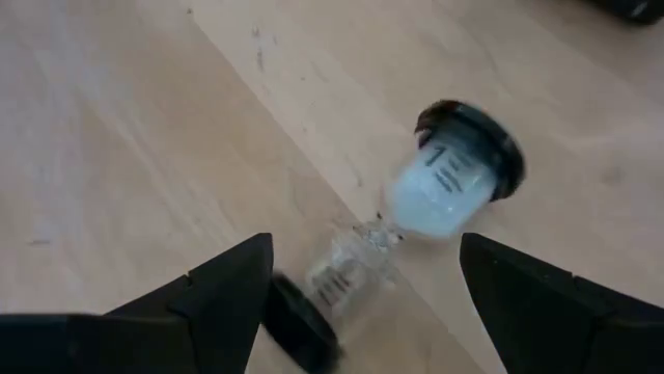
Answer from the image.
From the camera's point of view, is the timer at 444,187 more than 20 centimeters away?
A. No B. Yes
A

Camera distance of point 362,33?
A. 39.2 centimeters B. 18.6 centimeters
B

For this image, determine the depth of point 138,144.
A. 8.6 centimeters B. 4.1 centimeters C. 17.9 centimeters D. 37.4 centimeters
C

